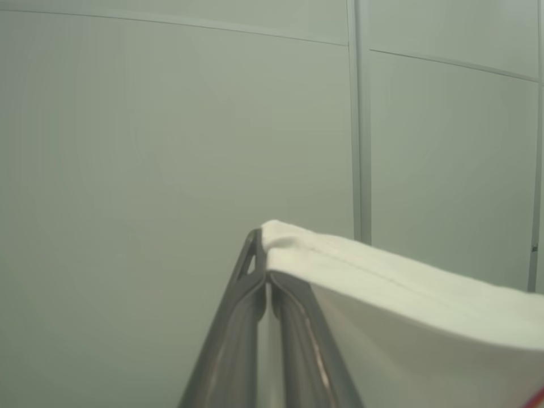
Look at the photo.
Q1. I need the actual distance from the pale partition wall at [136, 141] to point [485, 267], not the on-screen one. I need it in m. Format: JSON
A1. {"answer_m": 1.402}

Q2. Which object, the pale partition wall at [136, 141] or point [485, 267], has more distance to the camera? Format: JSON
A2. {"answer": "point [485, 267]"}

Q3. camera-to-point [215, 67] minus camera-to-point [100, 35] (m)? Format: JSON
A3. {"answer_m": 0.104}

